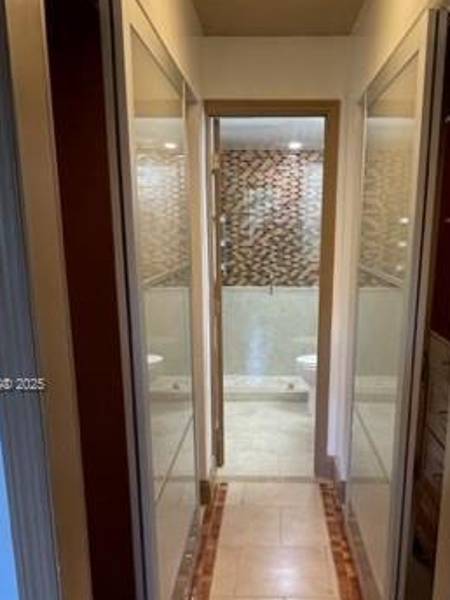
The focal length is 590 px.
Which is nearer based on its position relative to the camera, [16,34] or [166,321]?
[16,34]

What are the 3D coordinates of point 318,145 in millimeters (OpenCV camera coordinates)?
(833, -1325, 5393)

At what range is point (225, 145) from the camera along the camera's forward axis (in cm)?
548

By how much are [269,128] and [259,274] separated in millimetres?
1338

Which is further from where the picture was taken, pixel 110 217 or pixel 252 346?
pixel 252 346

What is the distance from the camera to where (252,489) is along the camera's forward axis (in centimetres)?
334

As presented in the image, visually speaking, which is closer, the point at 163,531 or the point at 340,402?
the point at 163,531

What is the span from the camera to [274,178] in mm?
5522

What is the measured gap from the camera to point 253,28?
10.1ft

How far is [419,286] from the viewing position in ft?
5.47

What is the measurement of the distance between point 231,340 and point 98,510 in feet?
13.1

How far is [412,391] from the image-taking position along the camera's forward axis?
1.70m

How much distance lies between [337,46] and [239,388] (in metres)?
3.14

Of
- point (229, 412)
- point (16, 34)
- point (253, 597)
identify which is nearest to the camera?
point (16, 34)

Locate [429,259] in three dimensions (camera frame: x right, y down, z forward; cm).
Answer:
(58, -11, 168)

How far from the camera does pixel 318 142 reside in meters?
5.31

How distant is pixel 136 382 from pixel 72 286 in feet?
1.18

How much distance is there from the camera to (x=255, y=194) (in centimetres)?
556

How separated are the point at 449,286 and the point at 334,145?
1.04 metres

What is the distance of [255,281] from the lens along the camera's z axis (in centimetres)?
566

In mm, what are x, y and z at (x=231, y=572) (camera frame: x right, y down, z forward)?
(26, 1206, 2471)

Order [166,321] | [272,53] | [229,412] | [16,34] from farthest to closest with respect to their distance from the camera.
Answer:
1. [229,412]
2. [272,53]
3. [166,321]
4. [16,34]

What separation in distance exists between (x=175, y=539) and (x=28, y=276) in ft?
4.80
